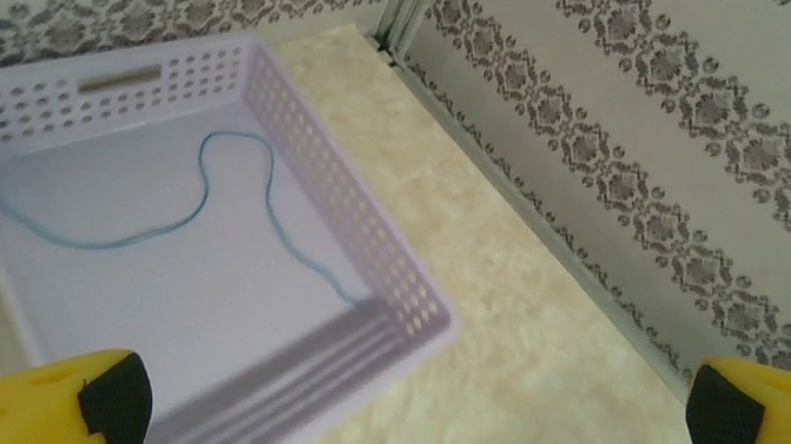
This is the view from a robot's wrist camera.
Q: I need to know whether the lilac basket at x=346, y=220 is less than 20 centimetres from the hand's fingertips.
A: Nope.
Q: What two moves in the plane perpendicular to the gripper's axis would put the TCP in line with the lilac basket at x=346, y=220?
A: Left: 6.2 centimetres / down: 17.0 centimetres.
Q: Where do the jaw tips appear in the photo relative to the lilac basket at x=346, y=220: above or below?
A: Below.
